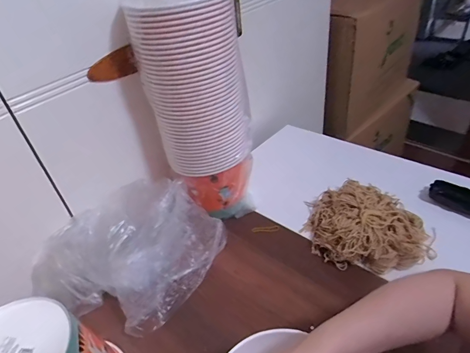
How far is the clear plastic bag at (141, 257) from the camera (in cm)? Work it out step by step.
Edge pixels: (186, 189), (72, 313)
Real size ~ 30.7 cm
Apparent size = sqrt((186 - 72)**2 + (313 - 189)**2) = 168 px
Focal length ~ 340 px
Distance = focal length * real size / apparent size = 340 * 30.7 / 168 = 62.1 cm
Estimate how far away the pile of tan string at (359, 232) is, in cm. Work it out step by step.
Edge pixels: (299, 231), (426, 232)
Real size ~ 23.4 cm
Apparent size = sqrt((426 - 299)**2 + (232 - 231)**2) = 127 px
Distance = focal length * real size / apparent size = 340 * 23.4 / 127 = 62.6 cm
